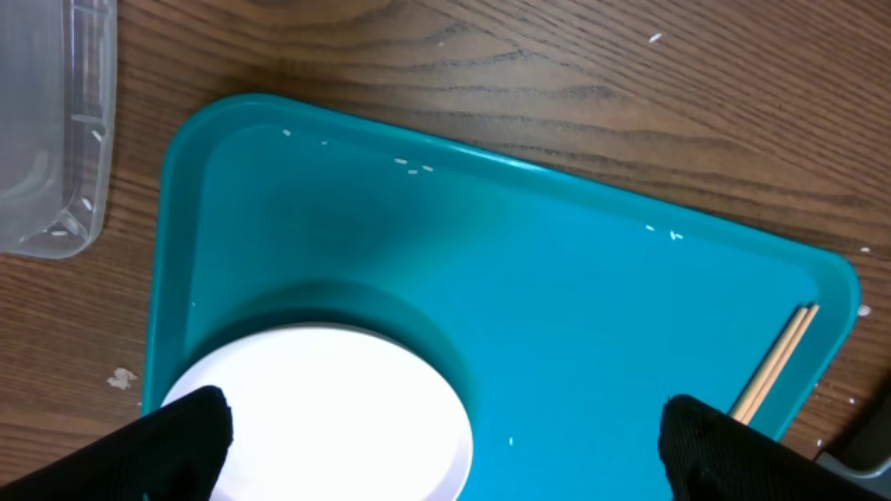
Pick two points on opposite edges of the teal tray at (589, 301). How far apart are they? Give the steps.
Real size ≈ 41.3 cm
Edge pixels: (158, 238), (794, 413)
Apparent size = √((794 − 158)² + (413 − 238)²) = 660 px
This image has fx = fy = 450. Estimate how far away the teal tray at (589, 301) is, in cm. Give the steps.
Depth = focal length × real size ÷ apparent size = 450 × 41.3 ÷ 660 = 28.2 cm
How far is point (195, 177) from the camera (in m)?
0.225
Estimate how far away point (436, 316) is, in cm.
26.9
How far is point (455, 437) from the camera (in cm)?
28.2
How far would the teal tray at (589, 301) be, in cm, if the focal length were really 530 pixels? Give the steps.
Depth = focal length × real size ÷ apparent size = 530 × 41.3 ÷ 660 = 33.2 cm
